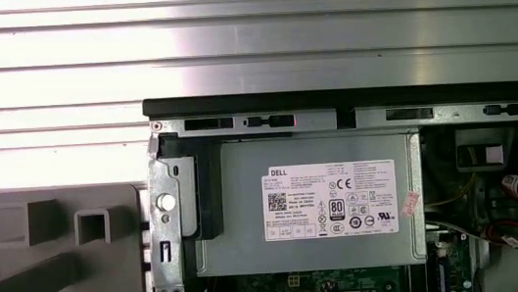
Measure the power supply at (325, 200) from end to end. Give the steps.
Physical size ≈ 10.7 cm
Endpoints: (222, 207), (408, 196)
Apparent size = √((408 - 222)² + (207 - 196)²) = 186 px
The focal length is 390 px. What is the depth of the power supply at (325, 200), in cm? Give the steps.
Distance = focal length · physical size / apparent size = 390 · 10.7 / 186 = 22.4 cm
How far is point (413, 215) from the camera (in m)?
0.224
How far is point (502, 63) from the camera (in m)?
0.391
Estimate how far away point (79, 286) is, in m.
0.368
